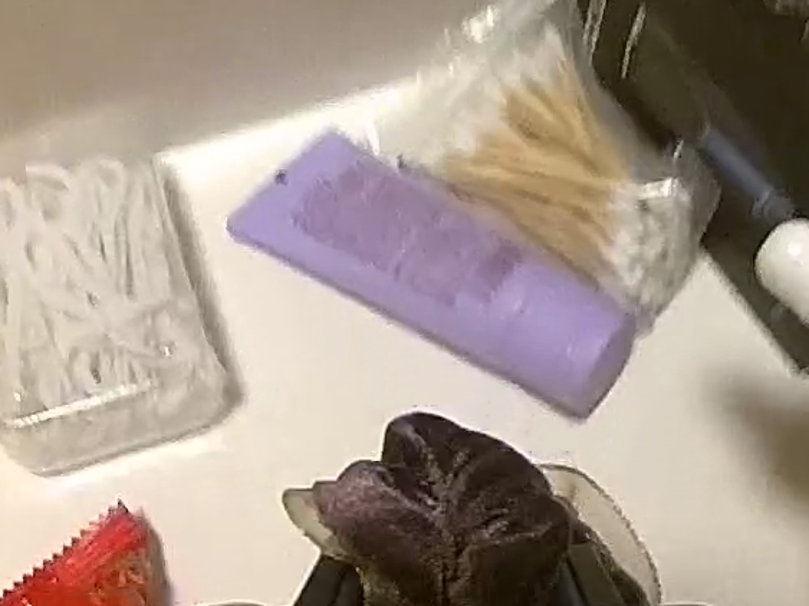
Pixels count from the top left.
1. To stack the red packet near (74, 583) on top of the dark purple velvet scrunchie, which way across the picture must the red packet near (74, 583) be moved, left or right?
right
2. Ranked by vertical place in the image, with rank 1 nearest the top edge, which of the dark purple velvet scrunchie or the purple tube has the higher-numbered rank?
the dark purple velvet scrunchie
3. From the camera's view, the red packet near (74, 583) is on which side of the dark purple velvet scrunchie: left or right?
left
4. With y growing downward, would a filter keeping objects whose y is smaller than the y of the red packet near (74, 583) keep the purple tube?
yes
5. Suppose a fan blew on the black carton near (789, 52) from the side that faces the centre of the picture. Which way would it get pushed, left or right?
right
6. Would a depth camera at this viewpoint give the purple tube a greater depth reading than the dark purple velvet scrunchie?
yes
